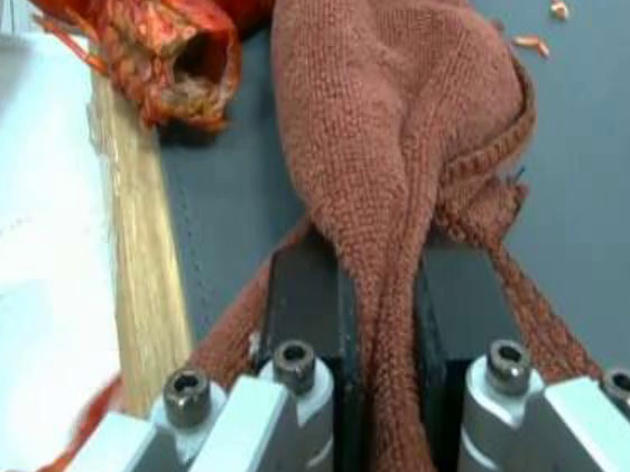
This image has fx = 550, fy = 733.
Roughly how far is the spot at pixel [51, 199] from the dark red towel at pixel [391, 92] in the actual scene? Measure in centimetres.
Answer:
30.5 cm.
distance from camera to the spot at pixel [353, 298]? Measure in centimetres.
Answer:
10.4 cm.
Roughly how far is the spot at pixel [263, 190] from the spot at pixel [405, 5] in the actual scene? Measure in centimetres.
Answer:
6.4 cm.
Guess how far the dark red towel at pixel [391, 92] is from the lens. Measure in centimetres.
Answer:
13.2 cm.
